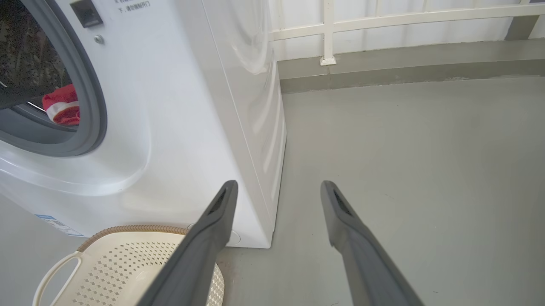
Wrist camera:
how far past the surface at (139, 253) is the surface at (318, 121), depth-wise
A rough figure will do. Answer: 345 mm
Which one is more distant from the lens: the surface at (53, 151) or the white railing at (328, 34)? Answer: the white railing at (328, 34)
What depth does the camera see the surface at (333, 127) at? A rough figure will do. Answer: 763 mm
